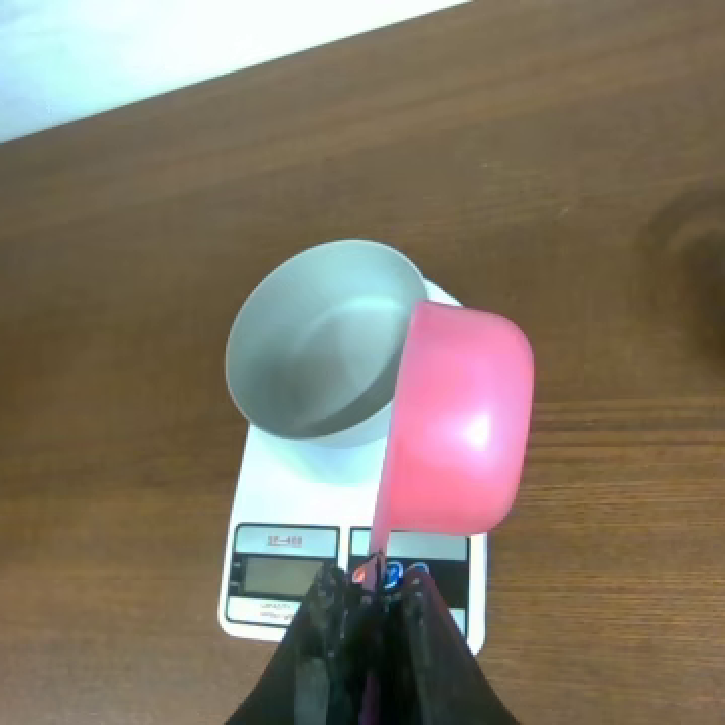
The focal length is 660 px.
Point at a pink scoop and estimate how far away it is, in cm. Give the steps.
Position in the image: (464, 383)
Endpoints: (441, 531), (478, 311)
Size in the image = √((478 - 441)² + (531 - 311)²) = 223 px
True size ≈ 3.9 cm
Distance = focal length · true size / size in the image = 660 · 3.9 / 223 = 11.5 cm
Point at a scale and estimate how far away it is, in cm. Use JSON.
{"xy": [307, 484], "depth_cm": 38.2}
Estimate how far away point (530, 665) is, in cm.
32.2
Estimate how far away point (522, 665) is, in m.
0.32
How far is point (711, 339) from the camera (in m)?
0.36
